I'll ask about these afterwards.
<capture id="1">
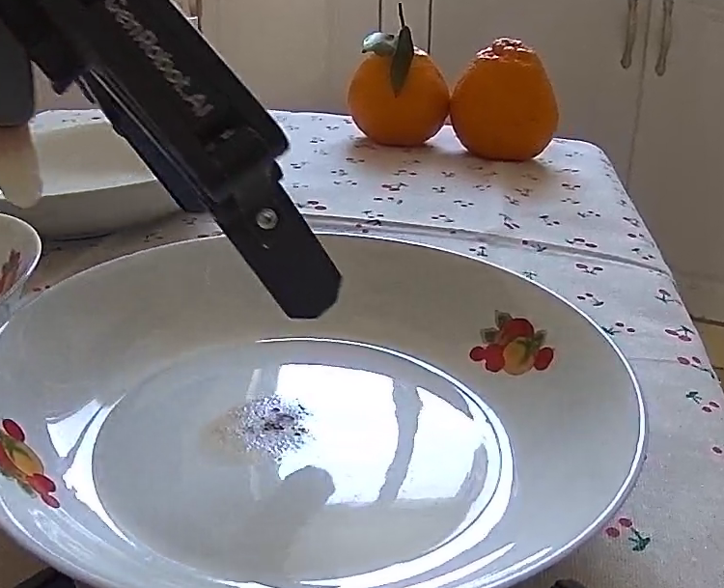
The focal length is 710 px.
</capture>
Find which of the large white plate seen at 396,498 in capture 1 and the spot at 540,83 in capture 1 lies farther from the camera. spot at 540,83 in capture 1
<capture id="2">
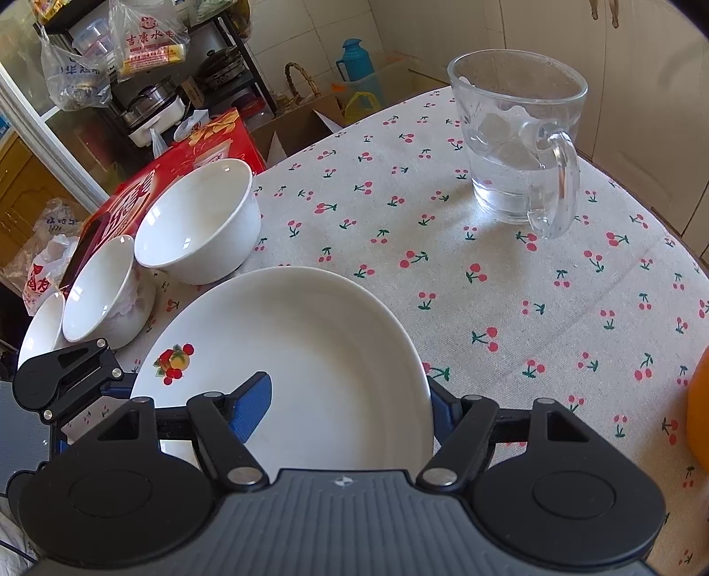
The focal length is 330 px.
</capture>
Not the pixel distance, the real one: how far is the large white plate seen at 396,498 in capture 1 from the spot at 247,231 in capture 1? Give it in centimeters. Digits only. 7.3
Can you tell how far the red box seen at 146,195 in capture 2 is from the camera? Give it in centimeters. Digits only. 46.8
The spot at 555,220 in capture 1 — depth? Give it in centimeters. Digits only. 41.4
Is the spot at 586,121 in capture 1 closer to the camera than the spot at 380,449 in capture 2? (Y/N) N
